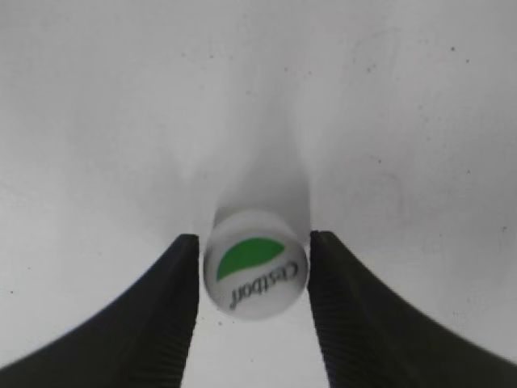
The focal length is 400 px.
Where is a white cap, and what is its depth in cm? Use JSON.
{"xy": [256, 276], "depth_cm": 11.1}
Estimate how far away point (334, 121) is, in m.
0.112
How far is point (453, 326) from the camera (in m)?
0.129
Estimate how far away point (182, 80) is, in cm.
10.9
